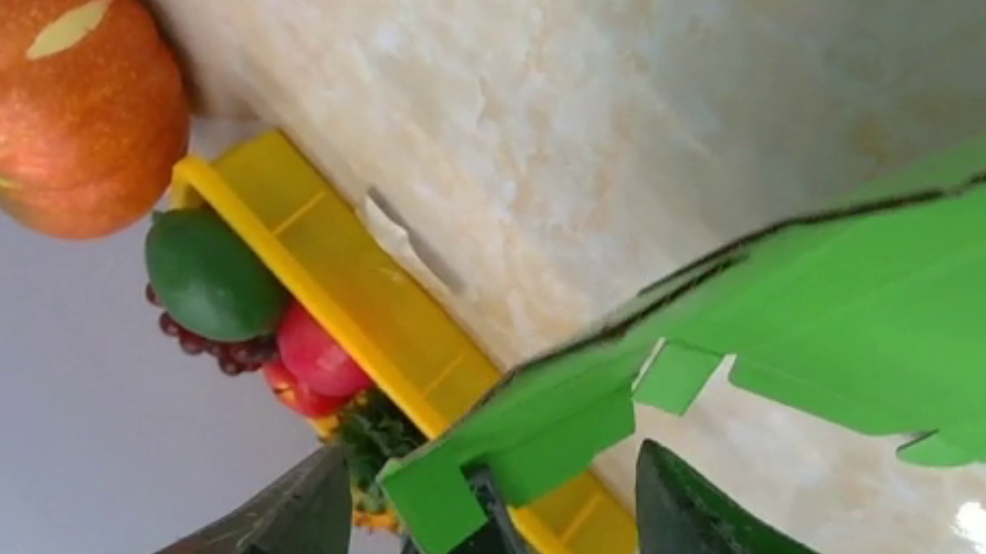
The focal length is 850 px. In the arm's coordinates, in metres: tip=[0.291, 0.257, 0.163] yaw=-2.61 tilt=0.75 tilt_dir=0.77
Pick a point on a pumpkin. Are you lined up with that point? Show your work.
Pumpkin: at (3, 37)
Spot straight below the gripper: (899, 48)
Error right in the picture ≈ -0.373 m
Error up in the picture ≈ -0.143 m
Picture right, in the arm's axes = (cos(yaw), sin(yaw)) = (cos(-2.61), sin(-2.61)) = (-0.862, -0.507)
Picture up, in the arm's axes = (-sin(yaw), cos(yaw)) = (0.507, -0.862)
Move = error right × picture right + error up × picture up = -0.373 × (-0.862, -0.507) + (-0.143) × (0.507, -0.862) = (0.249, 0.312) m
Goal = tip + move = (0.291, 0.257) + (0.249, 0.312) = (0.540, 0.569) m
Distance to move = √(0.249² + 0.312²) = 0.399 m
Lined up (within 0.02 m)? 0.399 ≥ 0.02, so no
